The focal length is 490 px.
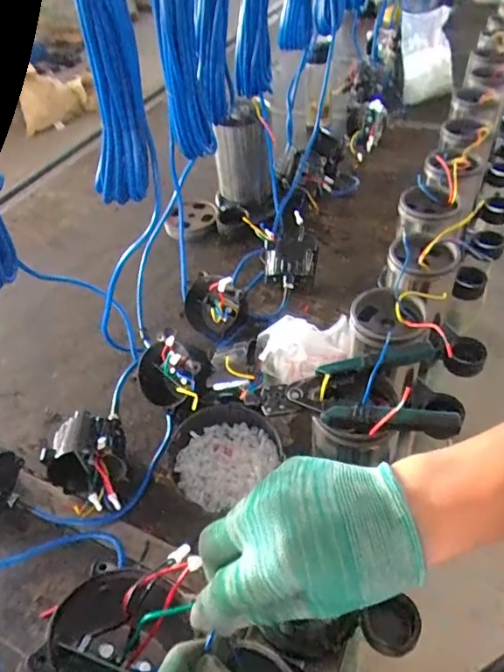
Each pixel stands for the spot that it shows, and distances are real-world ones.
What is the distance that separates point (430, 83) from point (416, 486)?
1.450m

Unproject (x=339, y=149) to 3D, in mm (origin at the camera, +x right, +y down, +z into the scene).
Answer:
(200, -429, 1118)

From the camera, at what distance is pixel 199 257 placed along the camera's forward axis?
3.217 feet

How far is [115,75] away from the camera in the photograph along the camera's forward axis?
19.22 inches

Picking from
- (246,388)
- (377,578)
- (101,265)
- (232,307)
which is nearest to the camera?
(377,578)

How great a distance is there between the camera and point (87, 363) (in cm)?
79.2

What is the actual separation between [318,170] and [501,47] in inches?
19.74

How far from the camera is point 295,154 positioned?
3.316 ft

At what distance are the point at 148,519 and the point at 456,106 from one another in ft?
2.928

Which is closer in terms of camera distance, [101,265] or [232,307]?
[232,307]

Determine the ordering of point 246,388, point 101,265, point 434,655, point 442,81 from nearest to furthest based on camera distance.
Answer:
point 246,388 < point 101,265 < point 434,655 < point 442,81

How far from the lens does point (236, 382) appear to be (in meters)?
0.656

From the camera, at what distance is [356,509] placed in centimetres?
27.3

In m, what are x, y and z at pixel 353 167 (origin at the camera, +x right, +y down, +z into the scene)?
(0.235, -0.391, 1.131)

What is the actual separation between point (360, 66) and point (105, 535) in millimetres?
1347

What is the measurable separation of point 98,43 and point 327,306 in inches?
20.82

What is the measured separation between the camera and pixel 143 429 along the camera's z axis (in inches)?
27.68

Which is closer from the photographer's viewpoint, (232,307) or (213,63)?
(213,63)

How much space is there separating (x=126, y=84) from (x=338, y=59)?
1168mm

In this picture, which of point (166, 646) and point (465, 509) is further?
point (166, 646)

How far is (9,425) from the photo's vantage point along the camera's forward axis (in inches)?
27.56

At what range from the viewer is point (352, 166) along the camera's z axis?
113.1 centimetres

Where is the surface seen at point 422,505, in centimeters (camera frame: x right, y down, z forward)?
(9.9, 9.9, 28.4)
